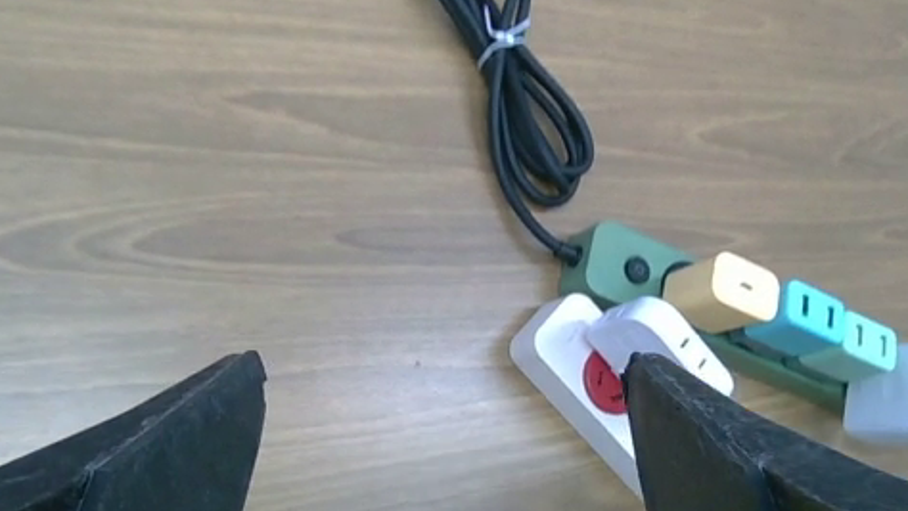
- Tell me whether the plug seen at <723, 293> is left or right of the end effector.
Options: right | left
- right
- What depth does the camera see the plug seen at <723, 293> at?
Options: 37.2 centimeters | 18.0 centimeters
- 37.2 centimeters
